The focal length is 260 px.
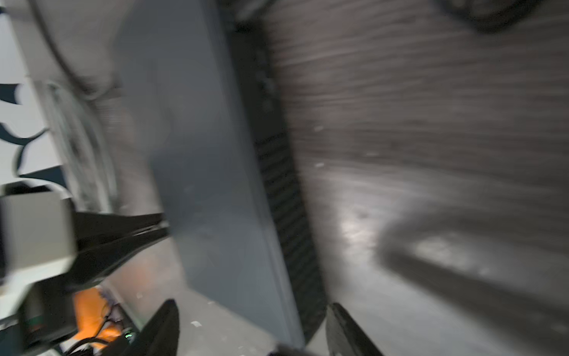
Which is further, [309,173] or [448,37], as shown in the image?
[309,173]

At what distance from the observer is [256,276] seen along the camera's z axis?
119mm

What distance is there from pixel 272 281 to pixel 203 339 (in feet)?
0.68

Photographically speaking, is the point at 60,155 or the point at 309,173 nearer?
the point at 309,173

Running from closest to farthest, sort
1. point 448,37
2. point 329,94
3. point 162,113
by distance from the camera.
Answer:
point 448,37 → point 329,94 → point 162,113

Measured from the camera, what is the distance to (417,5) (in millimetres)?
73

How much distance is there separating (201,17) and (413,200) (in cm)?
9.4

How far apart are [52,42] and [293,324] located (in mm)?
414

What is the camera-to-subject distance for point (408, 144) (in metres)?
0.09

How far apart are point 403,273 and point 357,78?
2.69 inches

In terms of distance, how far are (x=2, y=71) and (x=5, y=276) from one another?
26.78 inches

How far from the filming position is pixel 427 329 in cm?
10.5

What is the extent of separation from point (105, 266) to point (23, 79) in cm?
62.9

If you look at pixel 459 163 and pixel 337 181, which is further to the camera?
pixel 337 181

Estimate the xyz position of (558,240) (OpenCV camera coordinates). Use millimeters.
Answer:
(68, 14, 74)

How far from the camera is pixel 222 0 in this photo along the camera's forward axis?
0.09 meters

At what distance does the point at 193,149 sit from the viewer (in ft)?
0.39

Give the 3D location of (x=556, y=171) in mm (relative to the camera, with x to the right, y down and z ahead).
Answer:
(64, -2, 70)

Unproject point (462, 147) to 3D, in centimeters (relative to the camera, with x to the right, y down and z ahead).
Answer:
(4.9, -0.8, 7.9)

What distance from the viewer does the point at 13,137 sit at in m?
0.51

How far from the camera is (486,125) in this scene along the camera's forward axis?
0.07 meters

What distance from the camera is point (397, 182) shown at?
93mm

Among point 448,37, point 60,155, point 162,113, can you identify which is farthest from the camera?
point 60,155
